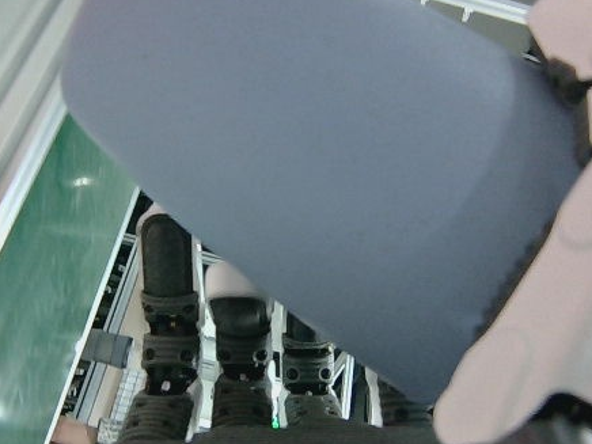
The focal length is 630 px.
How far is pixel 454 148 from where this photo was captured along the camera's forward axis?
0.113 meters

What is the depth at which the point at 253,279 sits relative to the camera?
0.424 ft

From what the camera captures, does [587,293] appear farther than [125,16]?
No

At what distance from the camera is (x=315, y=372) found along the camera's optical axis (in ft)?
0.682

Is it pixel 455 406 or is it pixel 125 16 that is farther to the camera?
pixel 125 16

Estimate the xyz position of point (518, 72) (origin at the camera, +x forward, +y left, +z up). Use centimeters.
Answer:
(12.0, -4.1, 2.7)

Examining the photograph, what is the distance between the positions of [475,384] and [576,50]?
0.201 ft

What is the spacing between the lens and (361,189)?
115 mm

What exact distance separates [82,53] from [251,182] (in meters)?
0.050

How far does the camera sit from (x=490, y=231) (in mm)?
111

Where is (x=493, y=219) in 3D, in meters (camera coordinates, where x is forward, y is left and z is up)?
(0.111, -0.034, 0.000)

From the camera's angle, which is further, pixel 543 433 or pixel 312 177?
pixel 312 177

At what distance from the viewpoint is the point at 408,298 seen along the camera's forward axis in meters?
0.114

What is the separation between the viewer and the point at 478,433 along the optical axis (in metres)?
0.086

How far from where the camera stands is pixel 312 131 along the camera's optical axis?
0.118m

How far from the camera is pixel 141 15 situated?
5.12 inches

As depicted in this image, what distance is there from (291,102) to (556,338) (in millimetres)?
62

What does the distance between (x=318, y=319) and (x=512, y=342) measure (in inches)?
1.75

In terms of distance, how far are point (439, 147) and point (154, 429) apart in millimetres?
112

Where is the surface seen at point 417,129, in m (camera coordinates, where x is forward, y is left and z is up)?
(0.115, -0.022, 0.016)

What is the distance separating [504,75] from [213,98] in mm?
54
